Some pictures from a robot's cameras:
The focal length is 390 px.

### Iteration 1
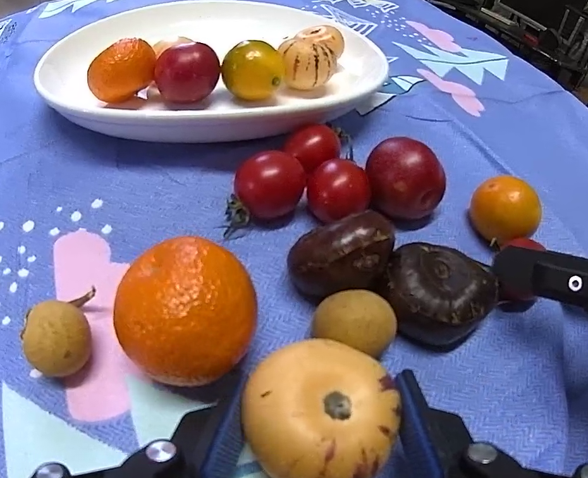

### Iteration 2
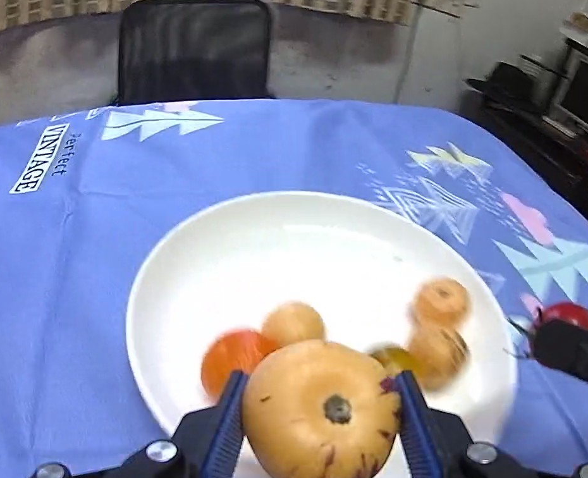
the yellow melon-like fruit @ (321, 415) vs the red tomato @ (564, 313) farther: red tomato
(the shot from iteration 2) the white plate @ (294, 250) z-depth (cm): 31
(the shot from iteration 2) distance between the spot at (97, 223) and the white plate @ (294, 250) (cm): 17
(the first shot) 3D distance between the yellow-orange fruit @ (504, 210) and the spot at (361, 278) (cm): 9
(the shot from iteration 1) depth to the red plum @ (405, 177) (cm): 17
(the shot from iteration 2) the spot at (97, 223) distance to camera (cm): 31
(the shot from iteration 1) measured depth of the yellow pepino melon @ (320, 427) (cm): 9
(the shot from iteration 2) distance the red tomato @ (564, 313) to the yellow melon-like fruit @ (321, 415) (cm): 9
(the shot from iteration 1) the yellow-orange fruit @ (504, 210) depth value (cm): 17
